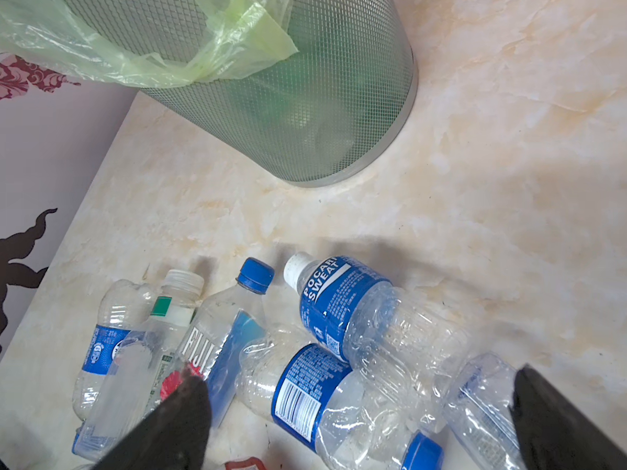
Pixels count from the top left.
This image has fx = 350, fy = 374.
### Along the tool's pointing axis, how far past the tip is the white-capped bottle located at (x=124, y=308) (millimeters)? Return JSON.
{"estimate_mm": 230}

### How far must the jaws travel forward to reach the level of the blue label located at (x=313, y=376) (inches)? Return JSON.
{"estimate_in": 4.0}

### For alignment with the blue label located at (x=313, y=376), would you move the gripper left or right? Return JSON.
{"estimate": "left"}

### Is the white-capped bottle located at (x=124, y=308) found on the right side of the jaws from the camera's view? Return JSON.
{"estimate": false}

